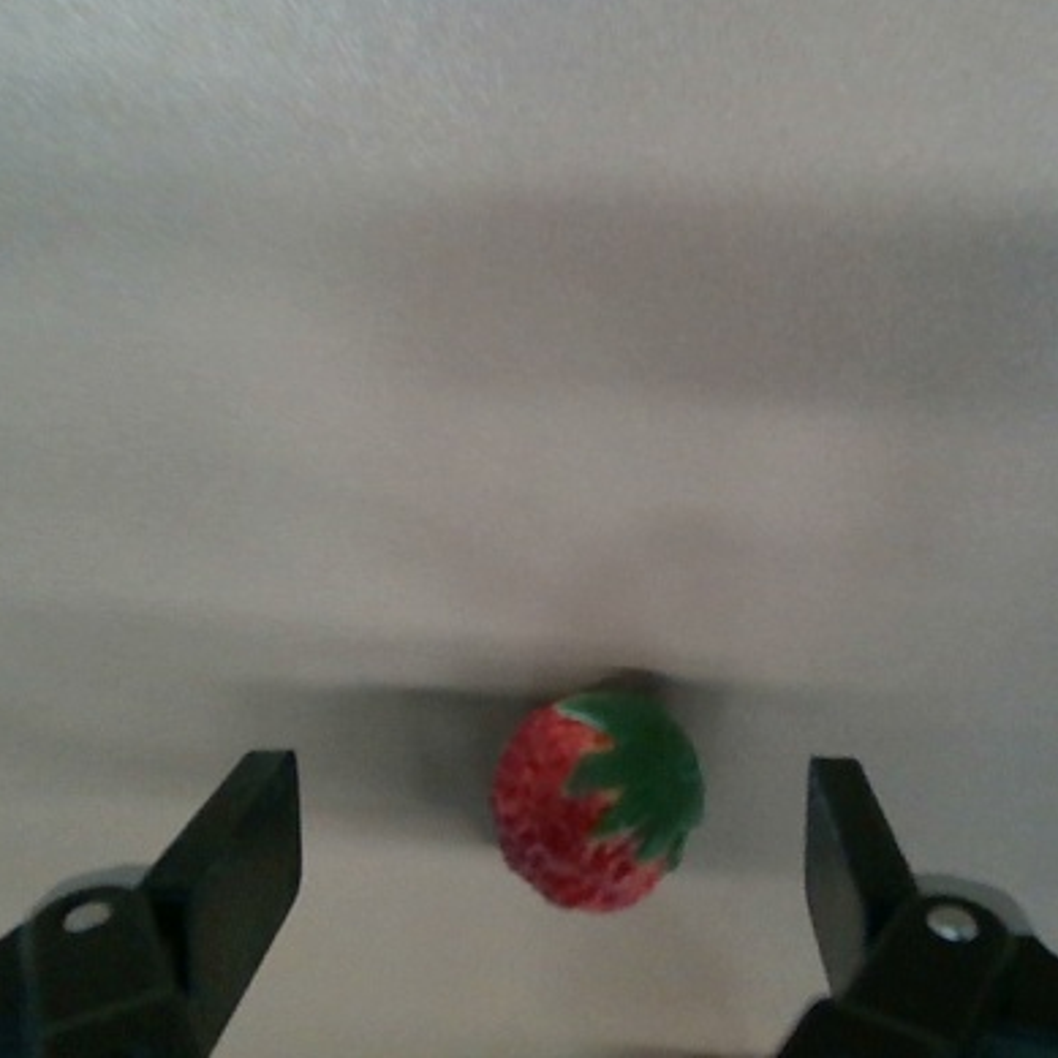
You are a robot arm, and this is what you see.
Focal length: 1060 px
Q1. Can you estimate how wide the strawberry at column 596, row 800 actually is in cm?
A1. 3.2 cm.

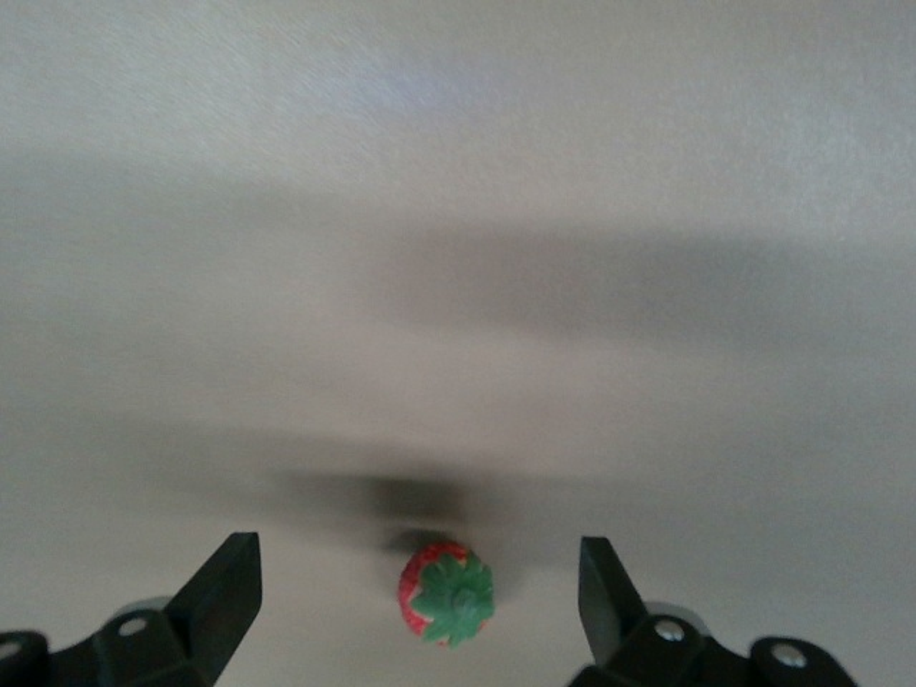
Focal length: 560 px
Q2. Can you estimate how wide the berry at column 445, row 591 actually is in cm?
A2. 3.1 cm.

